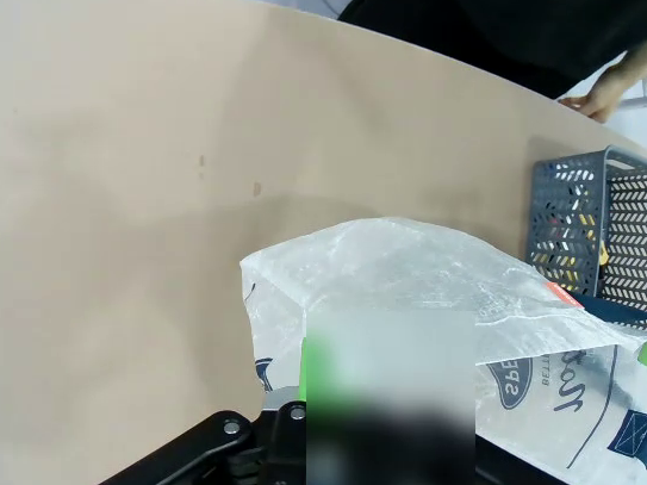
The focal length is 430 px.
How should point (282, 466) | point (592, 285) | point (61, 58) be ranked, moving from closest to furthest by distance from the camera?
point (282, 466) < point (61, 58) < point (592, 285)

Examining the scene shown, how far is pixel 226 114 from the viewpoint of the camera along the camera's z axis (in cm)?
29.0

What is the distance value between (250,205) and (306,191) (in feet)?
0.14

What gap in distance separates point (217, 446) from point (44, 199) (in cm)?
23.0

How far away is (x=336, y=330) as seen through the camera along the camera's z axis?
103 millimetres

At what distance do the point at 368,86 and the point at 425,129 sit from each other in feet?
0.21

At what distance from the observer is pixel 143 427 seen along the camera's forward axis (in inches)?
10.82

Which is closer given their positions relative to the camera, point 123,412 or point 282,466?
point 282,466

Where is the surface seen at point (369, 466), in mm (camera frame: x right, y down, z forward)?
(9, 46, 80)

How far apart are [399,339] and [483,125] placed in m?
0.34

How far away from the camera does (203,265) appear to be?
0.29 meters

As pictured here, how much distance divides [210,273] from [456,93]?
26.9 centimetres

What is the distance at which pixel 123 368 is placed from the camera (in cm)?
26.8

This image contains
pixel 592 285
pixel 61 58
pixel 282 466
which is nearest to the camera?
pixel 282 466

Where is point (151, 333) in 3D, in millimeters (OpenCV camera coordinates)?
(-119, 61, 276)

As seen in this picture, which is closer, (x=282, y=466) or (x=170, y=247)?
(x=282, y=466)

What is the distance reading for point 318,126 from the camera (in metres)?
0.32

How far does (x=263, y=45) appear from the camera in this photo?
0.973 feet

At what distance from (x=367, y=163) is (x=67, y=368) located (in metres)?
0.27

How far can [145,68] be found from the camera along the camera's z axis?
0.26m

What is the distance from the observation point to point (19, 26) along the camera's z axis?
22.2cm

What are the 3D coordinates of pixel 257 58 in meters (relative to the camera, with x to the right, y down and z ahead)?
(-0.049, -0.135, 0.296)
